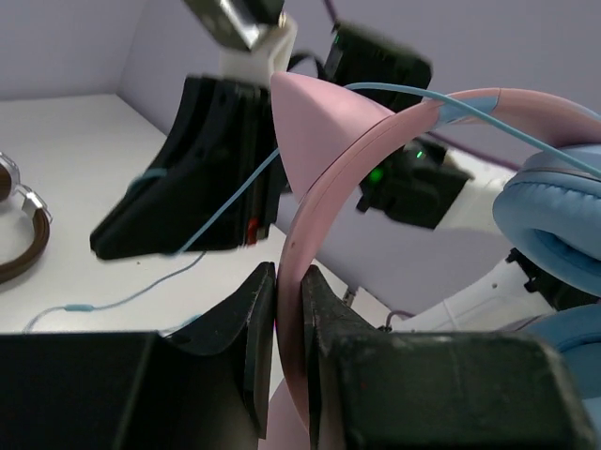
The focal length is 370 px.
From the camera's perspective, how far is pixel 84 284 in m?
0.48

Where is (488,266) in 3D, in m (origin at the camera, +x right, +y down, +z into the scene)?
(0.373, 0.073, 0.735)

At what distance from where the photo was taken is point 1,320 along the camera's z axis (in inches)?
15.69

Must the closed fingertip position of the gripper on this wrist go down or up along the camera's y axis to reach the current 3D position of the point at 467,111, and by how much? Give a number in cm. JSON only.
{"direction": "up", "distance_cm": 5.8}

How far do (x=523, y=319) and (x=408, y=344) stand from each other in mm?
442

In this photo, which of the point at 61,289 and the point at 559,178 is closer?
the point at 559,178

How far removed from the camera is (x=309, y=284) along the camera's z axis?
4.60 inches

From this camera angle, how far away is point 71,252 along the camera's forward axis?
50.4cm

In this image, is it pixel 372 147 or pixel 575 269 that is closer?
pixel 372 147

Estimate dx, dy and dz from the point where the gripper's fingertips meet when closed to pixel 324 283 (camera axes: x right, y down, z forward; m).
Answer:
(0.013, 0.001, -0.031)

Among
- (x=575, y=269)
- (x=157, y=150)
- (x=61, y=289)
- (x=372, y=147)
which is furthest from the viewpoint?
(x=157, y=150)

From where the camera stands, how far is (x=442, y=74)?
634 millimetres

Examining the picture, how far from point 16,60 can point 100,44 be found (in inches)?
6.40

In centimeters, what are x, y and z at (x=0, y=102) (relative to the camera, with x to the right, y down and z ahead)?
(-52.0, -21.9, 62.5)

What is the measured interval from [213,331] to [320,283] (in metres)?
0.05

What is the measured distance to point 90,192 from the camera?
596 mm

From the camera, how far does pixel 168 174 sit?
0.700ft

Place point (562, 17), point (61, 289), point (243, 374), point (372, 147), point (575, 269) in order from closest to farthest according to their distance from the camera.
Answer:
point (243, 374) < point (372, 147) < point (575, 269) < point (61, 289) < point (562, 17)

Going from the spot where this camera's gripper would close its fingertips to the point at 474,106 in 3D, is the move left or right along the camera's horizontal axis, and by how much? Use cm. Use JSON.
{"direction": "right", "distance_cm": 6.6}

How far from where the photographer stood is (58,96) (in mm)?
725

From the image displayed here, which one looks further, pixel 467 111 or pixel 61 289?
pixel 61 289

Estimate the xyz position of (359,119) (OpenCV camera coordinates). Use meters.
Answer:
(0.019, -0.039, 0.127)

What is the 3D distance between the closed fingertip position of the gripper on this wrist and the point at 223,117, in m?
0.11

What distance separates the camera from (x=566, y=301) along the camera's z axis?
1.257 feet

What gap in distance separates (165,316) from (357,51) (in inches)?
17.04

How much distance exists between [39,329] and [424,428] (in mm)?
504

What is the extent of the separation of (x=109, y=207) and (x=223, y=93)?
473mm
